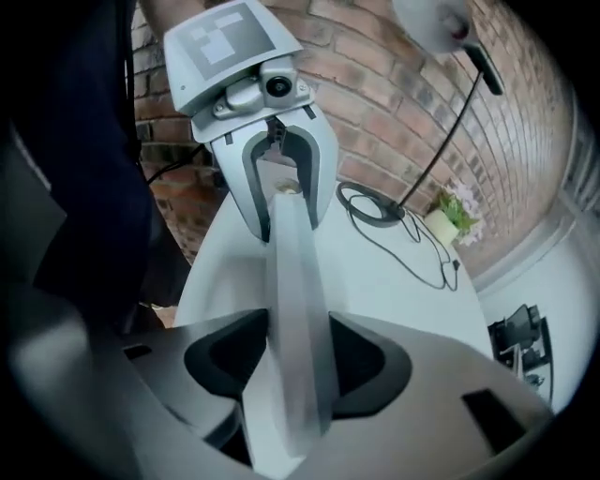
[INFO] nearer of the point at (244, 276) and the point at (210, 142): point at (210, 142)
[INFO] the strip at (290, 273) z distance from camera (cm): 9.9
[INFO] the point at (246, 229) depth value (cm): 16.7
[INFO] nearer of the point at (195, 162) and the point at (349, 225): point at (349, 225)
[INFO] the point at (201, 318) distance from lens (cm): 9.5
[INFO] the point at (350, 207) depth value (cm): 25.9
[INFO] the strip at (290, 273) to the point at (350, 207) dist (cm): 20.9
